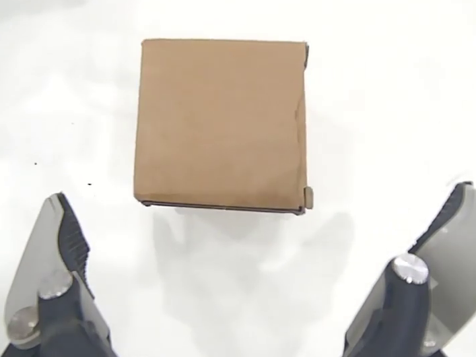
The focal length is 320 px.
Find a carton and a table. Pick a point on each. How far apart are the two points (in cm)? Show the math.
Carton: pixel (221, 124), depth ≈ 15.6 cm
Table: pixel (433, 33), depth ≈ 24.1 cm
Gap in the image plane ≈ 18.2 cm
Depth gap = 24.1 − 15.6 = 8.5 cm
Straight-line distance = √(gap in the image plane² + depth gap²) = √(18.2² + 8.5²) = 20.1 cm
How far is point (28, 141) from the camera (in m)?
0.237
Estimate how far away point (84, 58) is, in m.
0.239
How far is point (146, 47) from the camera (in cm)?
15.8
